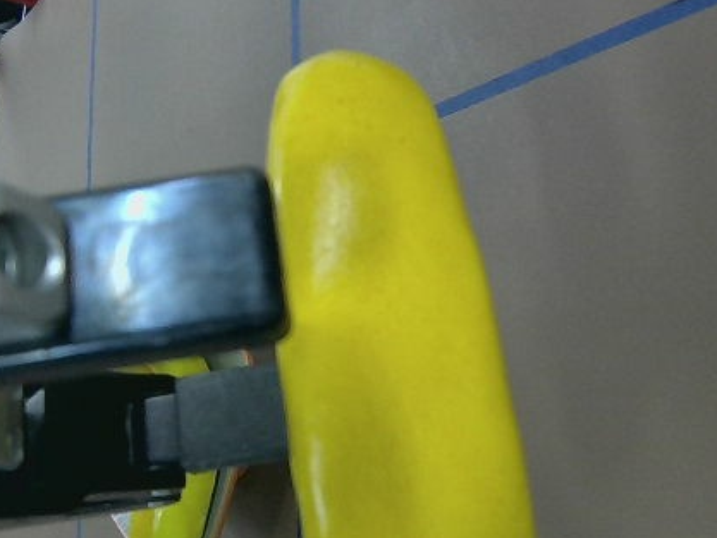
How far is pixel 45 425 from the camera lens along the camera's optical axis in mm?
171

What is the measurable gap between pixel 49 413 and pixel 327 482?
0.092 m

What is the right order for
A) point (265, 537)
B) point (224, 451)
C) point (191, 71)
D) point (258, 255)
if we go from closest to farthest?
1. point (258, 255)
2. point (224, 451)
3. point (265, 537)
4. point (191, 71)

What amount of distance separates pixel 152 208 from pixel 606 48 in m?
0.350

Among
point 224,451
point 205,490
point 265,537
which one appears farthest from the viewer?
point 265,537

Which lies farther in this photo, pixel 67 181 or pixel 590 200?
pixel 67 181

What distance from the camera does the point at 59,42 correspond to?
1.041 meters

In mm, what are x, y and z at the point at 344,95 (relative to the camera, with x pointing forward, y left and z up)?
(118, 2, 26)

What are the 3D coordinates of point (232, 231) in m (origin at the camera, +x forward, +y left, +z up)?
(0.101, 0.016, 0.005)

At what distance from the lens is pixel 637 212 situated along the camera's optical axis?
37.8cm

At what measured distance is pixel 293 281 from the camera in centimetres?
10.8

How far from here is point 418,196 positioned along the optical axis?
0.376ft

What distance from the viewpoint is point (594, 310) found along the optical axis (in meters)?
0.390

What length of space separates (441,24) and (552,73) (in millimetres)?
100

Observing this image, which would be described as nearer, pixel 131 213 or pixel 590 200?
pixel 131 213

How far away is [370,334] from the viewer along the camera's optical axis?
0.107 m

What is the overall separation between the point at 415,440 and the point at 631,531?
0.299 metres

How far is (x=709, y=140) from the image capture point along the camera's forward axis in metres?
0.354

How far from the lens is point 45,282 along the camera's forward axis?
0.310 ft

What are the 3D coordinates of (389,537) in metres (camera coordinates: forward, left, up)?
(0.104, -0.004, -0.036)

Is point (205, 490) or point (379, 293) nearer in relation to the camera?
point (379, 293)

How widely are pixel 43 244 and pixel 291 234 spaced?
3.2 centimetres

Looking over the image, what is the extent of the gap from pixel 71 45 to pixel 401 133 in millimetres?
994
